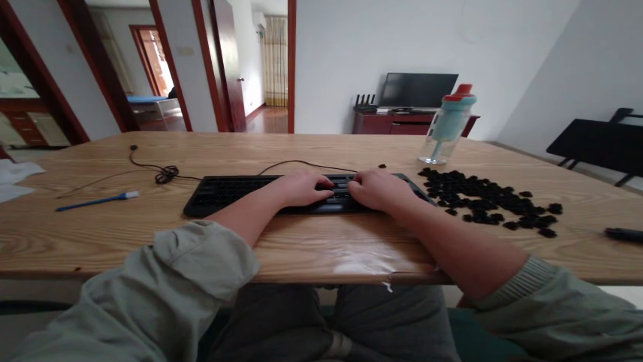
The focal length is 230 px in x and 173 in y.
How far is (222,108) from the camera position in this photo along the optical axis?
254.0 cm

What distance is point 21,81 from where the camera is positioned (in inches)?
79.09

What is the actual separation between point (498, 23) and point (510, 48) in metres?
0.28

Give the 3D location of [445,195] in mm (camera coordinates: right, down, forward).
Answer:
(233, 37, 473)

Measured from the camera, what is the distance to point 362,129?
96.35 inches

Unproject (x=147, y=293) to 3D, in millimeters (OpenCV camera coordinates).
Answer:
(-145, 123, 177)

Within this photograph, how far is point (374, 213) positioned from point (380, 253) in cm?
9.8

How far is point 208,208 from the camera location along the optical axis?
36.7 cm

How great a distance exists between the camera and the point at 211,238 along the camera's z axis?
0.21 m

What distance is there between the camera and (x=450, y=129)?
0.60m

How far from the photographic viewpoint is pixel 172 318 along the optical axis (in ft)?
0.59

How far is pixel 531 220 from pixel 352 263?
12.71 inches

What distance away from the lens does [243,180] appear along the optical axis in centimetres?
45.2

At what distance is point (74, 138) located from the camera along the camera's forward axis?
2.04m

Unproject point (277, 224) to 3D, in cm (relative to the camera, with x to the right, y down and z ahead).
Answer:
(-7.0, 8.8, 35.2)
